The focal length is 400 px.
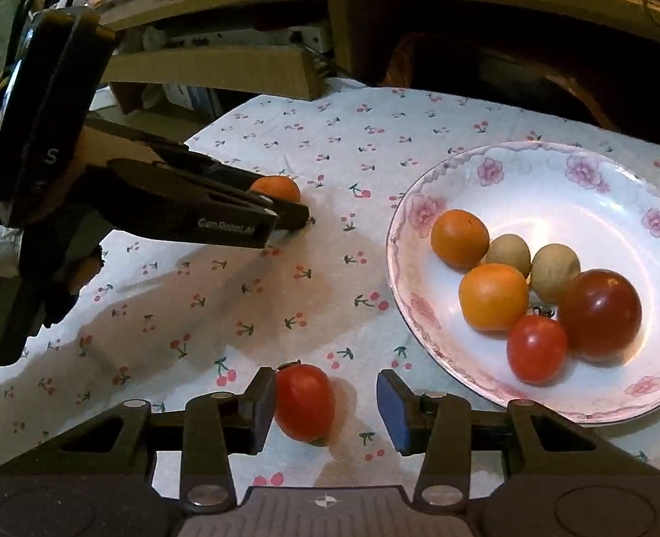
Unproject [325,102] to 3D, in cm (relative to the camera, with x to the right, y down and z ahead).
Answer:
(-0.5, -16.8, 38.1)

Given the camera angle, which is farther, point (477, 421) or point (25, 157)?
point (25, 157)

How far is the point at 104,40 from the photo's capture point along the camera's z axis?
11.3cm

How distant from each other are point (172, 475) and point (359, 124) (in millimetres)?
304

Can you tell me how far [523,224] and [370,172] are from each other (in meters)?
0.12

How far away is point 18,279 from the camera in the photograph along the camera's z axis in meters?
0.14

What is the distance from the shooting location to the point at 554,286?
0.548 feet

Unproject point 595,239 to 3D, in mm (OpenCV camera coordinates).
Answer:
(156, -18, 197)

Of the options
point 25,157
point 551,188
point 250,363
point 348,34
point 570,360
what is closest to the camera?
point 25,157

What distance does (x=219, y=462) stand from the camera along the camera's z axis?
0.06 m

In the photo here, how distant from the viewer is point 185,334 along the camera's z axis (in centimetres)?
22.2

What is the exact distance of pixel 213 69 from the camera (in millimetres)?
456

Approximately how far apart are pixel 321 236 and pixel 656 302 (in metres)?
0.20

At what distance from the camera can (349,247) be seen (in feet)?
0.80

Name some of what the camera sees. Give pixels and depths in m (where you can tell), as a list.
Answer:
- red tomato (304,401): 0.150 m
- orange (277,186)
- floral plate (589,171): 0.210 m

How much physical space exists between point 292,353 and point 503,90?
0.36 m

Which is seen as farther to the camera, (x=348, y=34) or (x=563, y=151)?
(x=348, y=34)

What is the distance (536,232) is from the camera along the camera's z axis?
0.21 metres
